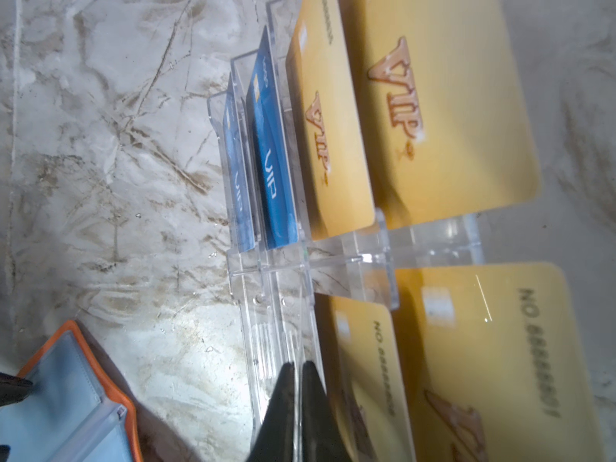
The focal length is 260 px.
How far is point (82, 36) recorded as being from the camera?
20.0 centimetres

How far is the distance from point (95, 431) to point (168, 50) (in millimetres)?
256

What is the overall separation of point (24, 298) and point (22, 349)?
35mm

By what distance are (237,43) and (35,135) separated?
178mm

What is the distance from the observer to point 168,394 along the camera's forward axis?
175 mm

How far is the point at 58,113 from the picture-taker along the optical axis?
0.651ft

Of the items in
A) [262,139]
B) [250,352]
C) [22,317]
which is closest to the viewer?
[262,139]

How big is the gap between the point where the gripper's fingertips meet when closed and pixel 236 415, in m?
0.106

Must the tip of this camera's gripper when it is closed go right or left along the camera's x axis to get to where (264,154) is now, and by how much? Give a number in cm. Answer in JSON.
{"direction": "left", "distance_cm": 2.1}

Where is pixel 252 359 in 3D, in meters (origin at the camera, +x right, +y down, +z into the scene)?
(-0.036, 0.078, 0.169)

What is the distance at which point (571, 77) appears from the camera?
0.157 m

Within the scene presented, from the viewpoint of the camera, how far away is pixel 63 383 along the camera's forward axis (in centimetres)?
17.5

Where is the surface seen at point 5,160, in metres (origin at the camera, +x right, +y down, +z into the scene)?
(-0.247, -0.054, 0.202)

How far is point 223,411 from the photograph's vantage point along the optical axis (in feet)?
0.556

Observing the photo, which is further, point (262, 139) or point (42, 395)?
point (42, 395)

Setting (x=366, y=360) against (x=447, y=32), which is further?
(x=366, y=360)

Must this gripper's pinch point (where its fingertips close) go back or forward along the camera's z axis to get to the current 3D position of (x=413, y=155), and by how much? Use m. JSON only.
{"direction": "back", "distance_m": 0.023}

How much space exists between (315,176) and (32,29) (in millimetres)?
283

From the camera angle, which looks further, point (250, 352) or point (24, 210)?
point (24, 210)

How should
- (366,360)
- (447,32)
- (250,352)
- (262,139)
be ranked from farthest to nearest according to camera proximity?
(250,352), (262,139), (366,360), (447,32)

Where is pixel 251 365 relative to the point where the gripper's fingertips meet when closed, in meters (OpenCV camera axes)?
(-0.033, 0.032, 0.074)

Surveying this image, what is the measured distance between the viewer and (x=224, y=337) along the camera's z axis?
0.172 metres

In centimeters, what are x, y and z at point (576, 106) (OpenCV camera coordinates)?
(15.7, -6.8, 15.6)

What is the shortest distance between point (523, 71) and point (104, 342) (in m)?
0.325

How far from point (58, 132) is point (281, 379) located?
25.1 cm

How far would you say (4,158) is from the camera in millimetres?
203

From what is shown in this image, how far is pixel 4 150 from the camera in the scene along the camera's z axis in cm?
20.3
